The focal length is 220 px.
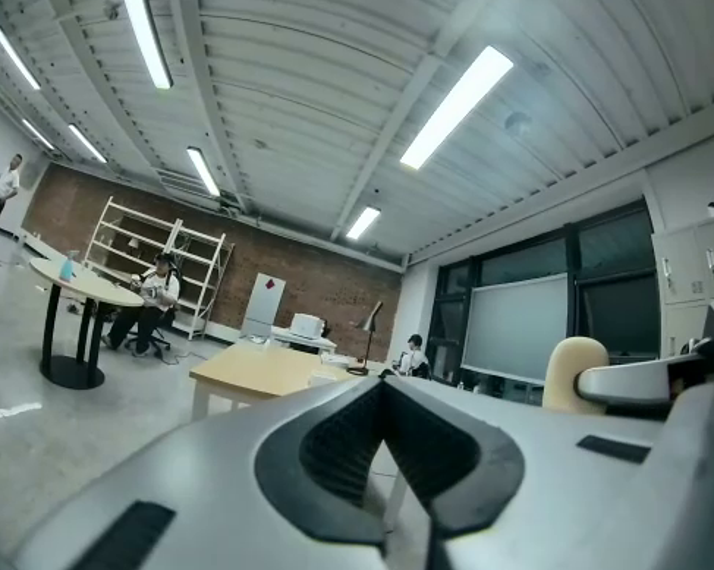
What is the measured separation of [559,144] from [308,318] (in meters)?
3.270

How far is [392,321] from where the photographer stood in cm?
528.9

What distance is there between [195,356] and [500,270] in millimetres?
4826

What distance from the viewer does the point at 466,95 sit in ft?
3.366

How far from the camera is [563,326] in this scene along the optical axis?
182.0 cm

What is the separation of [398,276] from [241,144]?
426.5cm

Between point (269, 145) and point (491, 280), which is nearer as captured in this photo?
point (269, 145)

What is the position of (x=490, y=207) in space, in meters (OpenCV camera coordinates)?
(1.793, -1.042, 2.565)

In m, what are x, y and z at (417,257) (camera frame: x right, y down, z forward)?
(1.329, -0.613, 4.762)

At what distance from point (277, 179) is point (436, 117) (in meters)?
2.800

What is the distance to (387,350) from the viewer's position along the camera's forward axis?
5187 millimetres

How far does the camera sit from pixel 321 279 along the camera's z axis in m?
4.960

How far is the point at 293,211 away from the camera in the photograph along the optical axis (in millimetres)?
4374

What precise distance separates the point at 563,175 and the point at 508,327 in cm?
199.9

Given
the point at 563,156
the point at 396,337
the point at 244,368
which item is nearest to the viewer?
the point at 244,368

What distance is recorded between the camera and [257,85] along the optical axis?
5.313 feet

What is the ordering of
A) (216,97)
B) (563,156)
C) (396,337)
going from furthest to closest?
(396,337), (216,97), (563,156)

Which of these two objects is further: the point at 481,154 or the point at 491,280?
the point at 491,280

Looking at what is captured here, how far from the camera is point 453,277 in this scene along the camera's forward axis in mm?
4054

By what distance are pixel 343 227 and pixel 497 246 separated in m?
2.928

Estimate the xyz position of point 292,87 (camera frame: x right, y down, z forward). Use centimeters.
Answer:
(-65.3, -182.1, 160.2)

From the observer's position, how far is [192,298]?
4.179 meters

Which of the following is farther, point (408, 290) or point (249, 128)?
point (408, 290)
